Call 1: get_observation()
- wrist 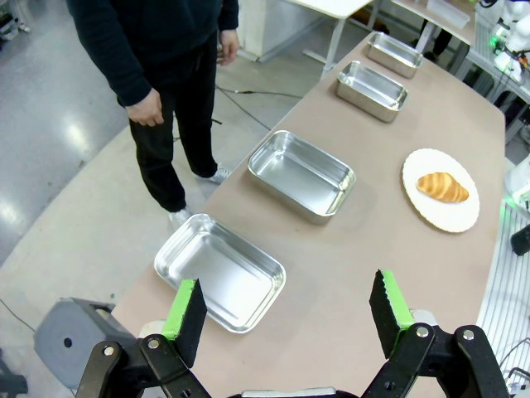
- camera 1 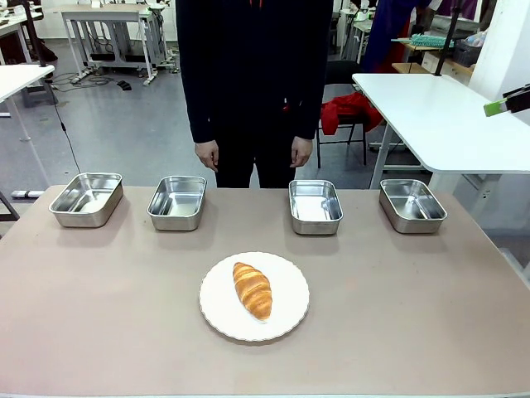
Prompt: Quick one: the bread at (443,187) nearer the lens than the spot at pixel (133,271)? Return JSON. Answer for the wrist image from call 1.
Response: {"value": true}

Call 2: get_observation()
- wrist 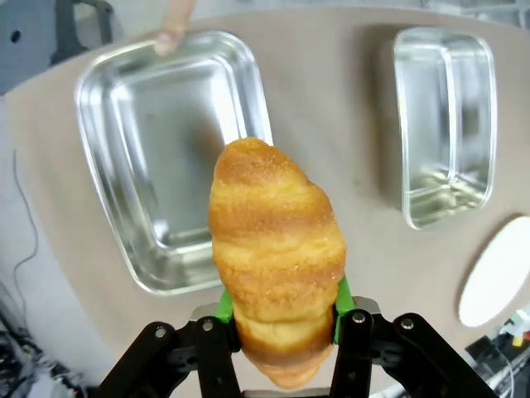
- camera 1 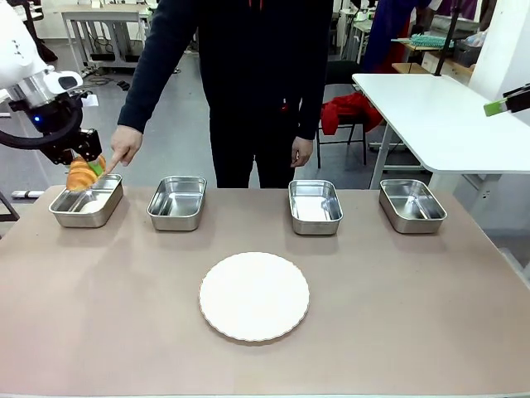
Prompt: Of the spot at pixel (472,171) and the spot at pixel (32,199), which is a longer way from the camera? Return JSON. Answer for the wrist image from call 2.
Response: {"value": "spot at pixel (472,171)"}

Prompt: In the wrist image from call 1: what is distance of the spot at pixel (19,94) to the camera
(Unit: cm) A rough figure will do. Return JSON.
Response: {"value_cm": 188}

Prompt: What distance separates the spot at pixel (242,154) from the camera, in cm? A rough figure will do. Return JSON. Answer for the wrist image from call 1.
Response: {"value_cm": 172}

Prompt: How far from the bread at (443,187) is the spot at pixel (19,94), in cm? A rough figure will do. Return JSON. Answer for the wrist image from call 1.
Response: {"value_cm": 300}

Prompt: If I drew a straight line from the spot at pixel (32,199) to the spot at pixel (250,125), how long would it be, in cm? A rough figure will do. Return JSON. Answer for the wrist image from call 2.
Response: {"value_cm": 22}

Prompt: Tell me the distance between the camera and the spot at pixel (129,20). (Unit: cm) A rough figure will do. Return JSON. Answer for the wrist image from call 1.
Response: {"value_cm": 52}

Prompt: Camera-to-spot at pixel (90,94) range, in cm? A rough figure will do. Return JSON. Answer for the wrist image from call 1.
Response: {"value_cm": 190}

